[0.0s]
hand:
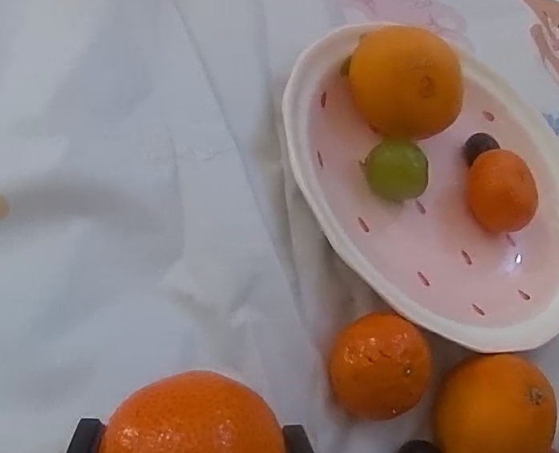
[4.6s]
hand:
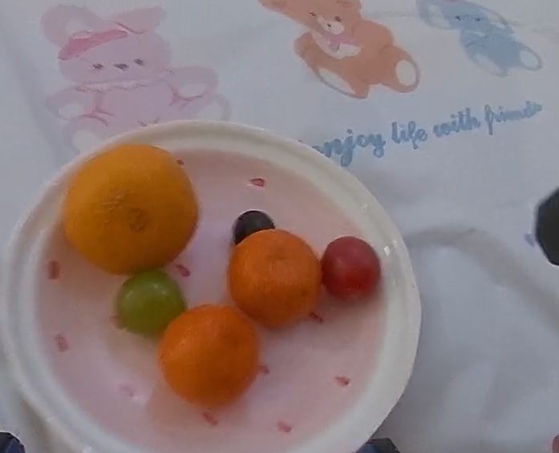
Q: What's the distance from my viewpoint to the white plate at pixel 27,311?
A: Approximately 19.4cm.
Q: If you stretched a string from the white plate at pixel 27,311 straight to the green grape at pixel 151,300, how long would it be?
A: It's about 5.7cm.
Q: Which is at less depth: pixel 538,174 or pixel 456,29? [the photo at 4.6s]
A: I'd say pixel 538,174.
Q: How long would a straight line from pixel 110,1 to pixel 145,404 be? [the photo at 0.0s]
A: Looks like 21.6cm.
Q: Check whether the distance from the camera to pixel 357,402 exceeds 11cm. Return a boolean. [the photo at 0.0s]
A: True
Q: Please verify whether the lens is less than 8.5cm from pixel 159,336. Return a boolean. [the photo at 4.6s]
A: False
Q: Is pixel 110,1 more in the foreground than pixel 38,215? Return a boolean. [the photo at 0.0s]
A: False
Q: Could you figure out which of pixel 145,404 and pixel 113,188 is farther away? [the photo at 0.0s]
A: Pixel 113,188 lies farther out.
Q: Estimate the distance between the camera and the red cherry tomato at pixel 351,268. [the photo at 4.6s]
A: Looks like 23.6cm.
